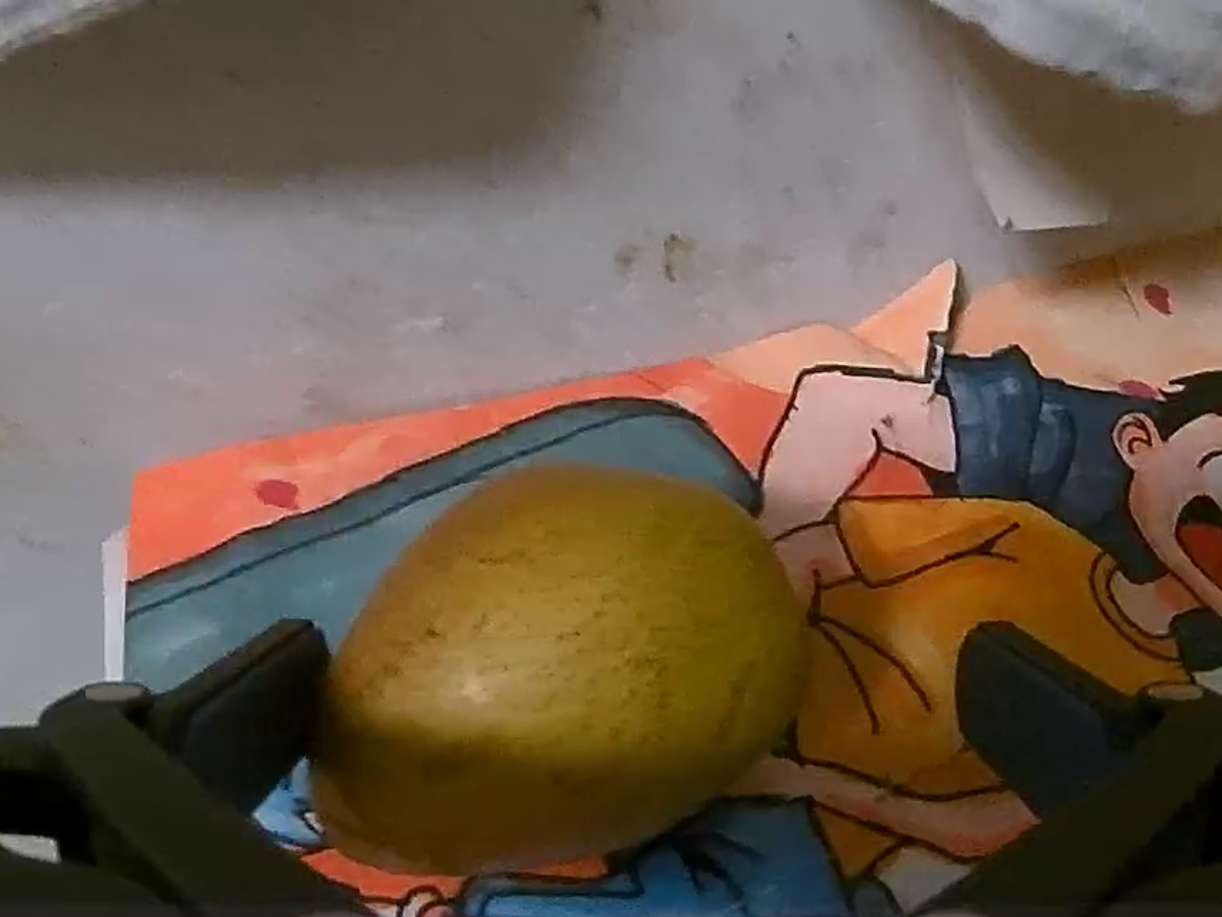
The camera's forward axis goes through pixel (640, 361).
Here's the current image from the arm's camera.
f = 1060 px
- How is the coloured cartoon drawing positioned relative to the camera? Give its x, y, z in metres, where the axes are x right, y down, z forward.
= (0.106, 0.002, 0.213)
